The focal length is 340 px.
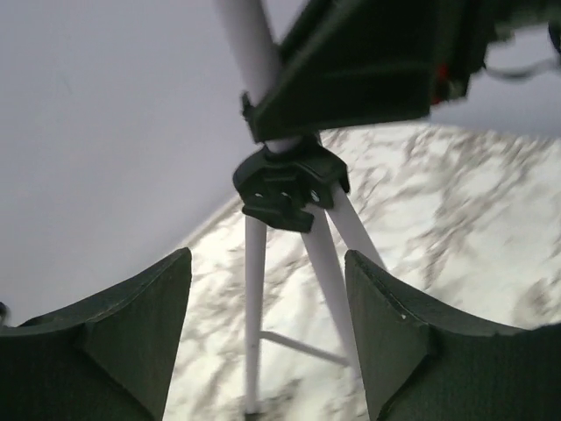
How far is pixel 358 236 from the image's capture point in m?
0.184

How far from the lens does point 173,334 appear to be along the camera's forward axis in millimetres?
124

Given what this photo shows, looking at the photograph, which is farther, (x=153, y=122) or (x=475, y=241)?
(x=153, y=122)

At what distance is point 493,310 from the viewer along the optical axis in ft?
1.288

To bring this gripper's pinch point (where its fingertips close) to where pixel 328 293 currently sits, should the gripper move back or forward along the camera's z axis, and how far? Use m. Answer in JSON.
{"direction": "forward", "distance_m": 0.105}

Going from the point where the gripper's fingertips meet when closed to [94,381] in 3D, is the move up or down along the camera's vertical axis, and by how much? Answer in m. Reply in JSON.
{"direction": "down", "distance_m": 0.017}

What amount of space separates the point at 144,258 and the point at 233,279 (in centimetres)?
18.5

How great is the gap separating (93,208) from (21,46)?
0.742 ft

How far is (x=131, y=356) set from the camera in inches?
3.54

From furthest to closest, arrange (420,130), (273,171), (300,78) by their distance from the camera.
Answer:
(420,130)
(273,171)
(300,78)

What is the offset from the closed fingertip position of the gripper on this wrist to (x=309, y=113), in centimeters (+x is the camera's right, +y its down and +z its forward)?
(1.9, -6.4, 0.5)

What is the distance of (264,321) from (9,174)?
0.384m

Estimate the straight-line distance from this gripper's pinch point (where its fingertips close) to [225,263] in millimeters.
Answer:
448

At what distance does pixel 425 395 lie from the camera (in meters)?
0.068

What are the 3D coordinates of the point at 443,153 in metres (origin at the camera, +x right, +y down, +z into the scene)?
(0.293, -0.113, 0.627)

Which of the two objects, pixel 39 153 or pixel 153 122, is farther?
pixel 153 122

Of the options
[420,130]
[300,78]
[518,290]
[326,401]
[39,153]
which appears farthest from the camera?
[420,130]

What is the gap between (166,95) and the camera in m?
0.553

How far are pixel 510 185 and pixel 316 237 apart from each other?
45.2 centimetres

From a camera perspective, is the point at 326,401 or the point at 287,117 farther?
the point at 326,401

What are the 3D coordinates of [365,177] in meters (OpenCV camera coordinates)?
(0.153, -0.069, 0.643)

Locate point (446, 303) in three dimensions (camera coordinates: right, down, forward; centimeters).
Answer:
(19.9, 10.8, 41.6)

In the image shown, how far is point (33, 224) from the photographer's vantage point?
47.5 centimetres

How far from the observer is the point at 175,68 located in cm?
55.3

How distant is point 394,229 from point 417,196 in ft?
0.265

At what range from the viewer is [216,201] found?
0.696m

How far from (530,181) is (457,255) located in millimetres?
187
